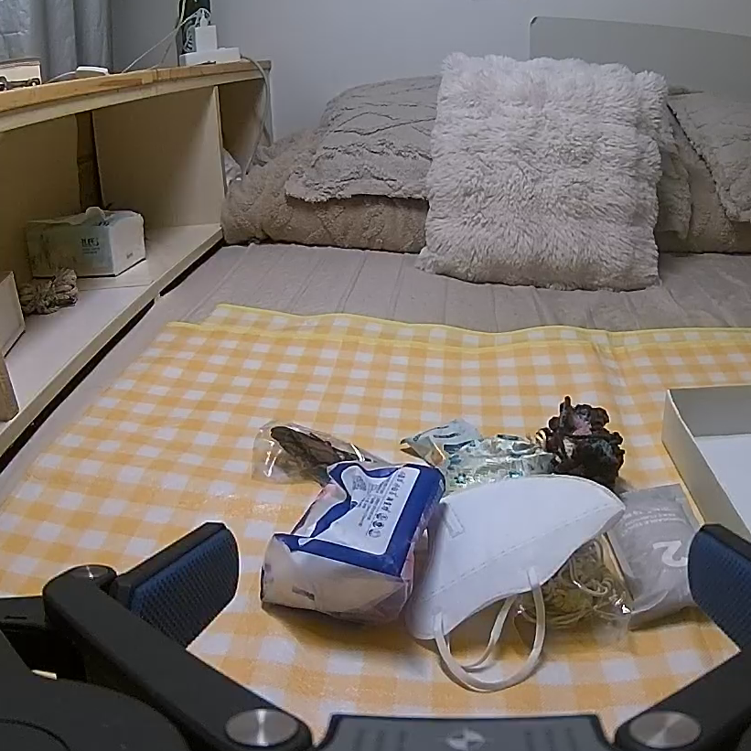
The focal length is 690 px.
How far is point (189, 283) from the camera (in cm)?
91.8
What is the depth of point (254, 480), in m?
0.516
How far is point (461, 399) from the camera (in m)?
0.687
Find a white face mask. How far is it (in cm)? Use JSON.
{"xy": [498, 539], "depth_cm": 41.3}
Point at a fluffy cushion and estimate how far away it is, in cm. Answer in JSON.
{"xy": [548, 155], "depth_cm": 96.3}
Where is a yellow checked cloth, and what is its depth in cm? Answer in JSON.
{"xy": [156, 460], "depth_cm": 51.7}
